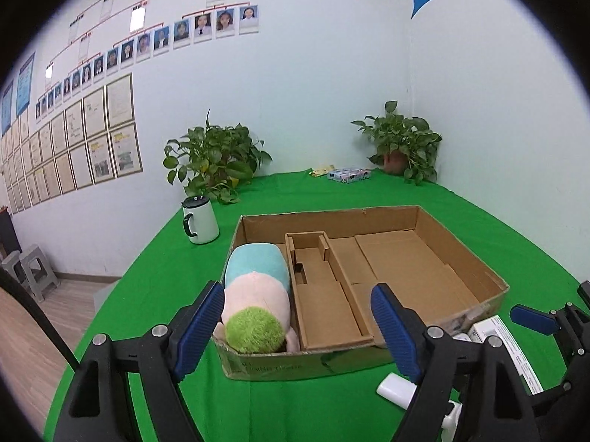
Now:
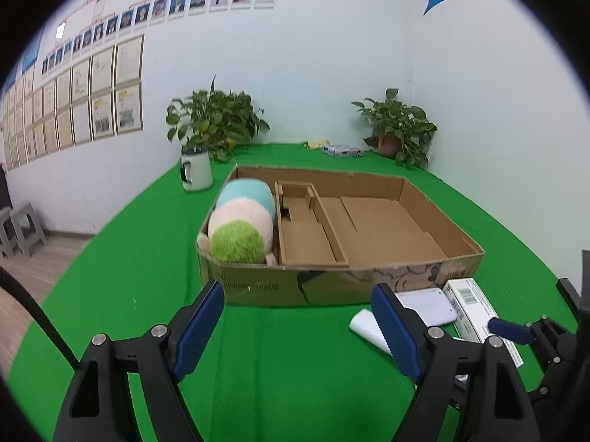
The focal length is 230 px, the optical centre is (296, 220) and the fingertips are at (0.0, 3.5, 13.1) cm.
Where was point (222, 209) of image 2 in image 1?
[233, 289]
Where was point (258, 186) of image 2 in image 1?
[268, 252]
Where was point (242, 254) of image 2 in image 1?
[260, 345]
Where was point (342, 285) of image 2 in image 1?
[367, 355]
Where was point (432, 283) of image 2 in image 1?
[457, 331]
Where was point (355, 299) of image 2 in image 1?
[381, 362]
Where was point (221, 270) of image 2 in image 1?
[240, 359]
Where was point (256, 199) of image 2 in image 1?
[267, 271]
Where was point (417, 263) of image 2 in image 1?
[446, 319]
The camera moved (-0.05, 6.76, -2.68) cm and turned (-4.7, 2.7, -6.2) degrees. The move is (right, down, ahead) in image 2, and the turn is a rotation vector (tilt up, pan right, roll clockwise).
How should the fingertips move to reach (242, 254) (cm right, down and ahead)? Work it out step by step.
Match in image 1: (260, 345)
Lens distortion: too large to triangulate
Depth ≈ 23.9 cm
Right of the camera ≈ -5.8 cm
Down from the camera ≈ 3.7 cm
From the fingertips = (right, down, depth) - fingertips = (-5.8, 3.7, 23.9) - (0.0, 3.5, 13.1) = (-5.8, 0.2, 10.8) cm
Between the fingers? no
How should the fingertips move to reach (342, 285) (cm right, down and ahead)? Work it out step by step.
Match in image 1: (367, 355)
Lens distortion: too large to triangulate
Depth ≈ 26.6 cm
Right of the camera ≈ 5.5 cm
Down from the camera ≈ 7.8 cm
From the fingertips = (right, down, depth) - fingertips = (5.5, 7.8, 26.6) - (0.0, 3.5, 13.1) = (5.5, 4.3, 13.5) cm
Between the fingers? no
